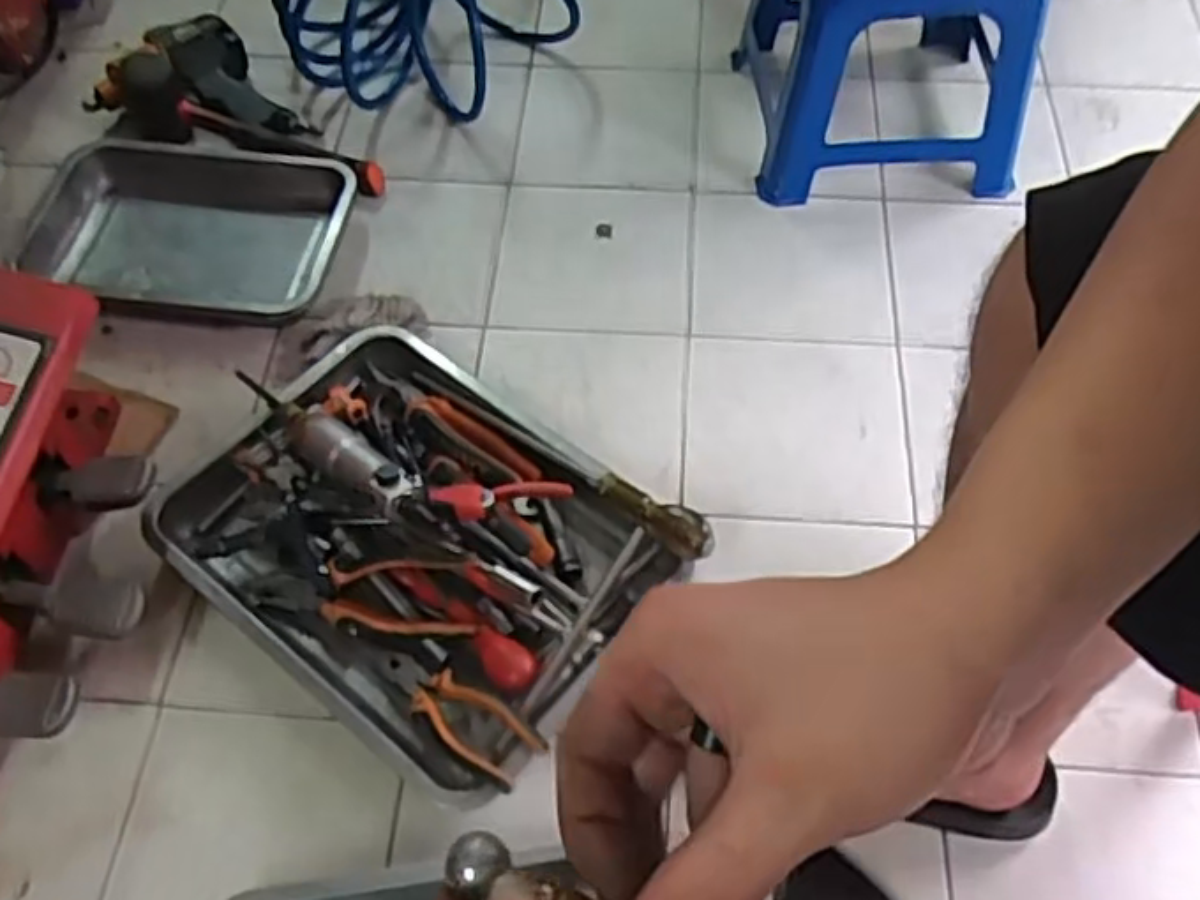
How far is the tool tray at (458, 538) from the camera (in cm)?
86.4
